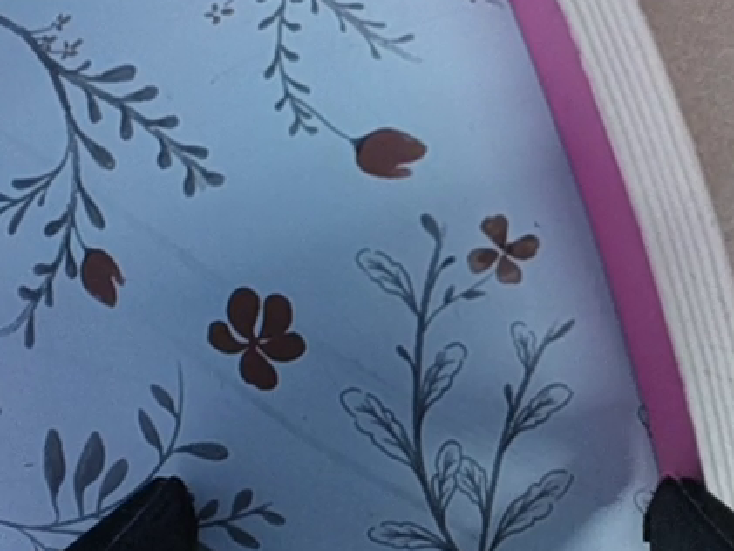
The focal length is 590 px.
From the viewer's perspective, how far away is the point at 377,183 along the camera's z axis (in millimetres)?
102

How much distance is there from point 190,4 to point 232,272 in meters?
0.051

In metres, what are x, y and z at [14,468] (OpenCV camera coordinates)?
(-0.072, 0.041, 0.104)

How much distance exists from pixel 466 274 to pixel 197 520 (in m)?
0.068

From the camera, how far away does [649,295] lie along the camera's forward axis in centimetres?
9.3

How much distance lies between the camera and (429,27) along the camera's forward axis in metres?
0.100

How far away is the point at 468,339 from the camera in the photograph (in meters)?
0.103

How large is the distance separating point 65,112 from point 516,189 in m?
0.086

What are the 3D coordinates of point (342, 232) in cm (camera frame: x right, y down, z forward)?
(-0.4, -0.7, 10.2)

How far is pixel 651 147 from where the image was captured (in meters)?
0.089

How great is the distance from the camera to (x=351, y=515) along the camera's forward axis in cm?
10.4

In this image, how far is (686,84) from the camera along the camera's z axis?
9.5 cm

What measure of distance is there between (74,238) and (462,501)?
8.6 centimetres

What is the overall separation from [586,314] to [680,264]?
0.020 metres

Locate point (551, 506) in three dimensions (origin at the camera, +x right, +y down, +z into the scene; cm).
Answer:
(3.4, 4.5, 10.5)

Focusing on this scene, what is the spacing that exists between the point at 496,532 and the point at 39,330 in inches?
3.71

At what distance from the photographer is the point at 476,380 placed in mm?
103

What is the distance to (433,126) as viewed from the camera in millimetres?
101
